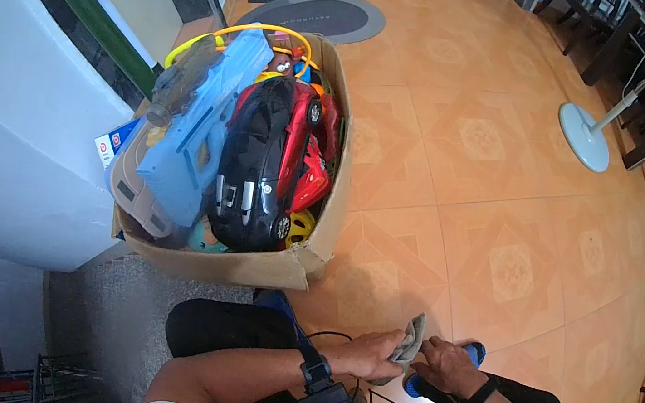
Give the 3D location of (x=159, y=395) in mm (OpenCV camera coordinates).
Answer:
(-181, 209, 212)

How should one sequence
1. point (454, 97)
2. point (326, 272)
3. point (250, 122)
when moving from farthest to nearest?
point (454, 97) → point (326, 272) → point (250, 122)

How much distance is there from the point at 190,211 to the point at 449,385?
19.64 inches

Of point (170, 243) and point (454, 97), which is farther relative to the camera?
point (454, 97)

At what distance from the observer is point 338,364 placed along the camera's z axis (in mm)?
324

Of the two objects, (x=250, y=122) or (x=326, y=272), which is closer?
(x=250, y=122)

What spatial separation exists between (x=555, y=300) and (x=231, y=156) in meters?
1.107

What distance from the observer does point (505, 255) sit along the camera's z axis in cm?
76.5

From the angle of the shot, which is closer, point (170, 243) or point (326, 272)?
point (170, 243)

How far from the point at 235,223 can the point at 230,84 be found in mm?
242

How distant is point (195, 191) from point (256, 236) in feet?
0.387

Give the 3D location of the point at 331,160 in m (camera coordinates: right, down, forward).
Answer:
(0.015, -0.070, 0.483)

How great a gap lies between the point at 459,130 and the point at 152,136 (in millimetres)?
937

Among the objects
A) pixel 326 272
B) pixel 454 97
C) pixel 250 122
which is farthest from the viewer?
pixel 454 97

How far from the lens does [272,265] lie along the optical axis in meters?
0.403

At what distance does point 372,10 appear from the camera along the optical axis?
3.811 feet

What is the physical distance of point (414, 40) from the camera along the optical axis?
1.082 metres

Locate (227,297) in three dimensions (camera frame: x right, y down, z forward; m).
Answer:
(-0.283, 0.279, 0.761)

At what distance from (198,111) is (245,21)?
1099 millimetres

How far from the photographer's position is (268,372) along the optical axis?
290 millimetres

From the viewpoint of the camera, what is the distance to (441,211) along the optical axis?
0.823 m

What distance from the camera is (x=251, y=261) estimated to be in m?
0.395

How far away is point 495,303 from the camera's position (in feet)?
2.363
